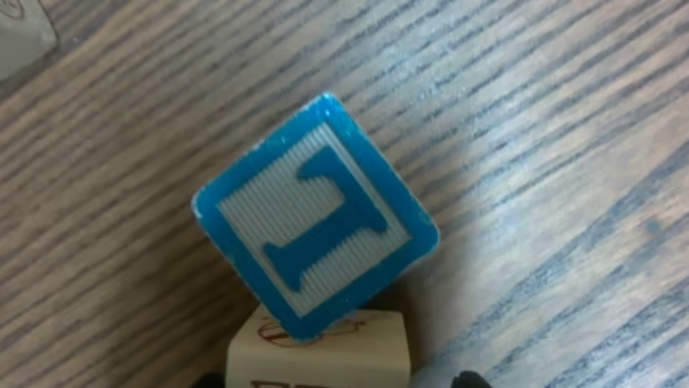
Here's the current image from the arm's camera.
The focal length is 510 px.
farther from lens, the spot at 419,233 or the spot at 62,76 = spot at 62,76
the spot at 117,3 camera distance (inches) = 4.3
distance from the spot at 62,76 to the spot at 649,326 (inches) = 5.4
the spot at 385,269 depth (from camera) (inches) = 3.1
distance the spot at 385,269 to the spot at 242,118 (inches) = 2.0
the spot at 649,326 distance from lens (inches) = 4.2
